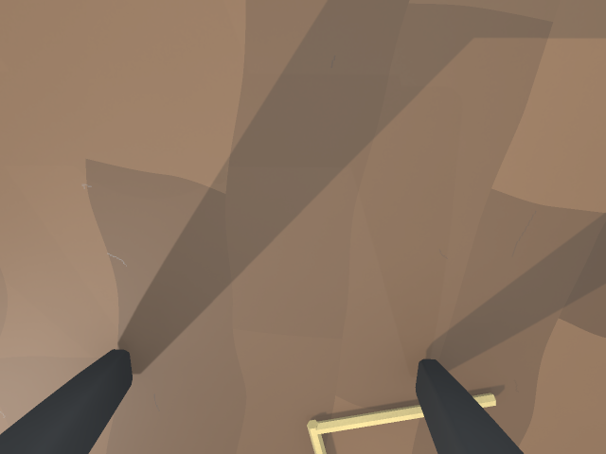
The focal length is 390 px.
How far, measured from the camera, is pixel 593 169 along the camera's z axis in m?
0.116

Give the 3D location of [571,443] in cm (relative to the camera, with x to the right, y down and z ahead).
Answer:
(10.8, 8.7, 15.6)

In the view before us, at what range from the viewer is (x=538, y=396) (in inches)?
5.80

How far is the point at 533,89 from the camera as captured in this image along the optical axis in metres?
0.108

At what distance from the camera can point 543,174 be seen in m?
0.116

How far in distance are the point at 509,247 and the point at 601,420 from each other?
0.089 metres

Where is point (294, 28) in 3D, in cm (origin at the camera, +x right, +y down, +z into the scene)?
(-0.2, -5.2, 10.2)

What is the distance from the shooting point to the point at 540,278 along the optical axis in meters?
0.129

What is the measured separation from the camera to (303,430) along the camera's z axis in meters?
0.153

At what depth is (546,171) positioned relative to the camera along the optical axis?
0.116 metres

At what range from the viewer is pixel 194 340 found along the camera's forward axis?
0.137 m

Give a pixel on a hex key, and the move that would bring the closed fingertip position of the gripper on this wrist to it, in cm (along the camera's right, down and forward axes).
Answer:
[374,420], offset (3.7, 2.1, 0.7)
